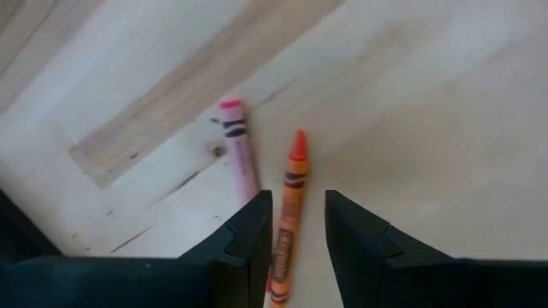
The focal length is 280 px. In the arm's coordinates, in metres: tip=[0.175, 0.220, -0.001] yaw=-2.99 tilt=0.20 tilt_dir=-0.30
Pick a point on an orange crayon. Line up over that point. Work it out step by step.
Orange crayon: at (291, 205)
Where the gripper would land: (302, 198)
Offset right in the image ≈ -0.006 m
Offset up in the image ≈ -0.003 m
Image right, in the arm's axes = (cos(yaw), sin(yaw)) = (cos(-2.99), sin(-2.99)) = (-0.989, -0.151)
Image up, in the arm's axes = (-sin(yaw), cos(yaw)) = (0.151, -0.989)
Move = offset right × image right + offset up × image up = -0.006 × (-0.989, -0.151) + (-0.003) × (0.151, -0.989) = (0.005, 0.004) m
Goal = tip + move = (0.175, 0.220) + (0.005, 0.004) = (0.180, 0.224) m
Length of the move = √(0.005² + 0.004²) = 0.006 m
Lined up before the move (within 0.02 m)? 0.006 < 0.02, so yes
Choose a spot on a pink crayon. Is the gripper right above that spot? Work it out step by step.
Pink crayon: at (238, 146)
Where the gripper would land: (302, 198)
Offset right in the image ≈ -0.028 m
Offset up in the image ≈ 0.021 m
Image right, in the arm's axes = (cos(yaw), sin(yaw)) = (cos(-2.99), sin(-2.99)) = (-0.989, -0.151)
Image up, in the arm's axes = (-sin(yaw), cos(yaw)) = (0.151, -0.989)
Move = offset right × image right + offset up × image up = -0.028 × (-0.989, -0.151) + 0.021 × (0.151, -0.989) = (0.031, -0.017) m
Goal = tip + move = (0.175, 0.220) + (0.031, -0.017) = (0.206, 0.203) m
Length of the move = √(0.031² + (-0.017)²) = 0.035 m
Lined up (within 0.02 m)? 0.035 ≥ 0.02, so no
